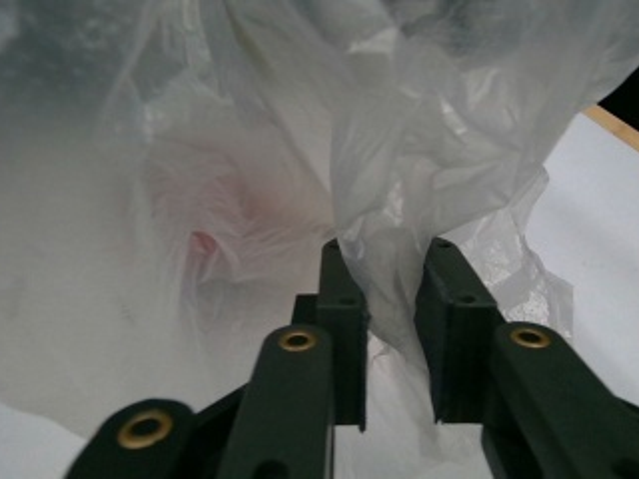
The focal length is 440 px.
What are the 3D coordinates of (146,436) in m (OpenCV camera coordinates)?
(-0.023, 0.027, 0.060)

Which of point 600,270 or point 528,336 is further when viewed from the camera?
point 600,270

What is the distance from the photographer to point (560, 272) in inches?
9.67

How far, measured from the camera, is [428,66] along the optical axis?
0.099 metres

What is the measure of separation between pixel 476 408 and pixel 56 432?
20.0 cm

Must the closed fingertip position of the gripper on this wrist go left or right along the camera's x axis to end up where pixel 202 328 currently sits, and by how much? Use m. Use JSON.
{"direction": "left", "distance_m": 0.071}

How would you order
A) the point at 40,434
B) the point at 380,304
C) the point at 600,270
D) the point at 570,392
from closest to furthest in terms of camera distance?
the point at 570,392 < the point at 380,304 < the point at 40,434 < the point at 600,270

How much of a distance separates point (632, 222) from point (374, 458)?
0.226m

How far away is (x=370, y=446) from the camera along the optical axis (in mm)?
188

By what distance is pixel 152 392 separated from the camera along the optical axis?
0.202 metres

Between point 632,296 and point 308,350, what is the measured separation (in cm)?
24.2

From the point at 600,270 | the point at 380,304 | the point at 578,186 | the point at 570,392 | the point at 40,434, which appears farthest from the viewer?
the point at 578,186

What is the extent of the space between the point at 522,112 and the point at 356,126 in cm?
4.7

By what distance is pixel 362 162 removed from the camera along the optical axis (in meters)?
0.101

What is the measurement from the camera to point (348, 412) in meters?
0.079

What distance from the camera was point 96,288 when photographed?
224 millimetres

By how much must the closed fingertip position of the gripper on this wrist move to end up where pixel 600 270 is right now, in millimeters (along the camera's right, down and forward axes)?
(150, 12, 134)

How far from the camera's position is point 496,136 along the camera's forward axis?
111 mm

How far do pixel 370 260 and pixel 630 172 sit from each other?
0.996 feet

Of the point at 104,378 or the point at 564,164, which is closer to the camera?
the point at 104,378

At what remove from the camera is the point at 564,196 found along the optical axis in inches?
11.42

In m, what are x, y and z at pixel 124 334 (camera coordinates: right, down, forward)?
(-0.094, 0.046, 0.217)

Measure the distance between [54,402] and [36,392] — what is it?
11mm

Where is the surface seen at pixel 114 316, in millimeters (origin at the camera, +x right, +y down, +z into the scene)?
(-100, 38, 219)

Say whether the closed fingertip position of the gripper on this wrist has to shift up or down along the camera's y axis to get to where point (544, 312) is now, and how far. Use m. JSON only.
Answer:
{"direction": "down", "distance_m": 0.032}

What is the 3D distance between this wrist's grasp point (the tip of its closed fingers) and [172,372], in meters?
0.139

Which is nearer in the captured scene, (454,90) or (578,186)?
(454,90)
